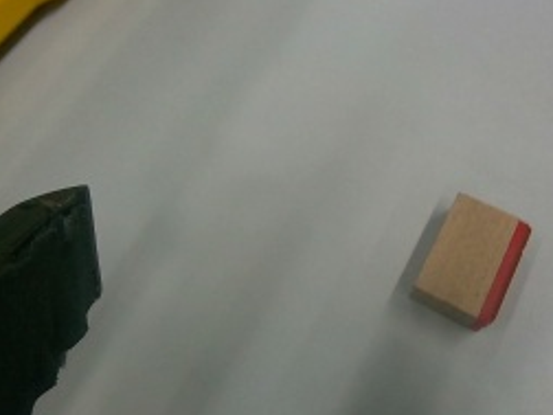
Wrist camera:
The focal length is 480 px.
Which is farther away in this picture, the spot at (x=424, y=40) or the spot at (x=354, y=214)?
the spot at (x=424, y=40)

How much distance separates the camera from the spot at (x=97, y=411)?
approximately 15.6 centimetres

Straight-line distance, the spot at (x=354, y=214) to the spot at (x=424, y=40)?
approximately 8.5 centimetres

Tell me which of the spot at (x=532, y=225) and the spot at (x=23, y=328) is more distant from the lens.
the spot at (x=532, y=225)

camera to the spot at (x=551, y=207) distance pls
approximately 16.1 centimetres

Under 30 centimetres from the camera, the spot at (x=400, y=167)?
yes

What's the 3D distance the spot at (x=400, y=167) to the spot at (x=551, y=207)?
approximately 5.3 centimetres

